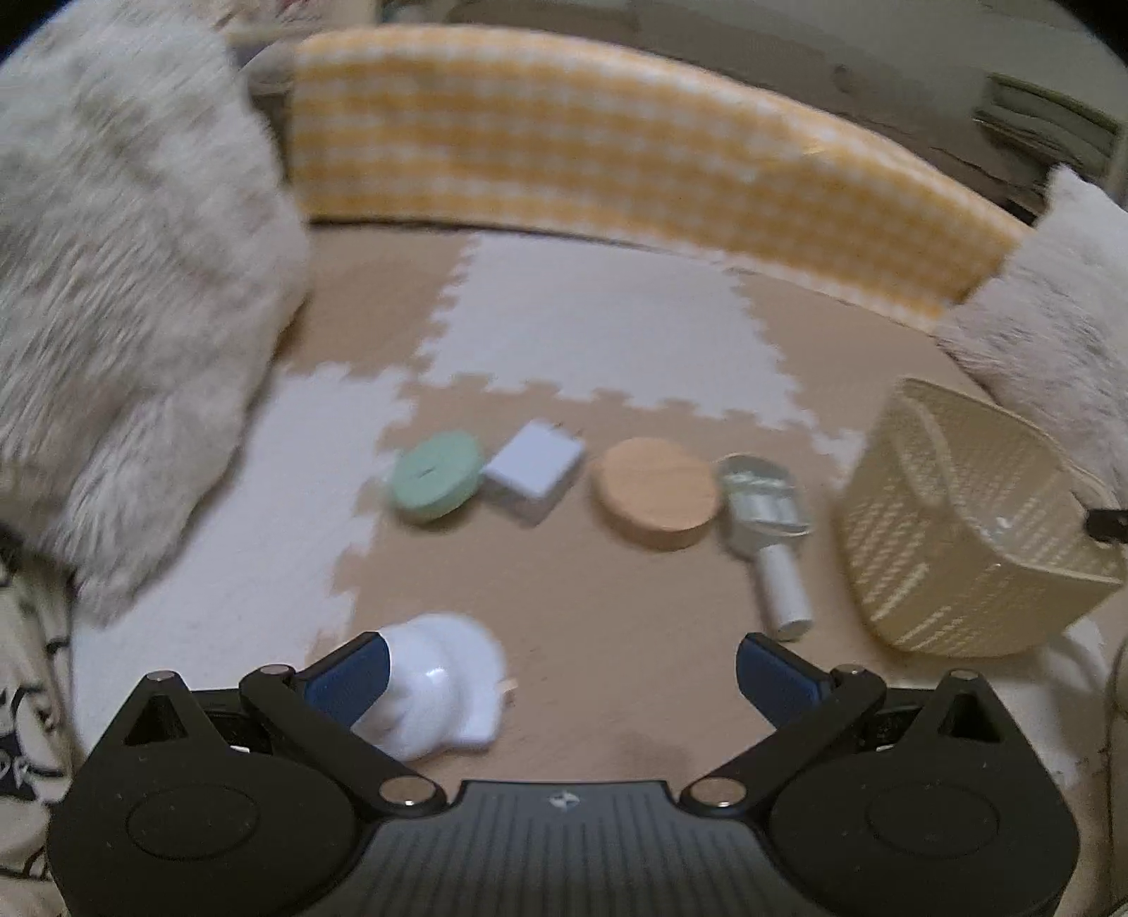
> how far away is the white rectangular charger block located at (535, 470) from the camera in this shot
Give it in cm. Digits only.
26.0
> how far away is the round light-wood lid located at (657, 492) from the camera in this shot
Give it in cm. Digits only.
27.1
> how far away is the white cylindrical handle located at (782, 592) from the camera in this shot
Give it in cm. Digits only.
23.8
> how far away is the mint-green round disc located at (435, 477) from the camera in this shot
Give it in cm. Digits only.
24.8
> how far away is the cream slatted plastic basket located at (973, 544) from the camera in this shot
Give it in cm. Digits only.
17.1
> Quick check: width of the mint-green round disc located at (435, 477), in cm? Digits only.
5.2
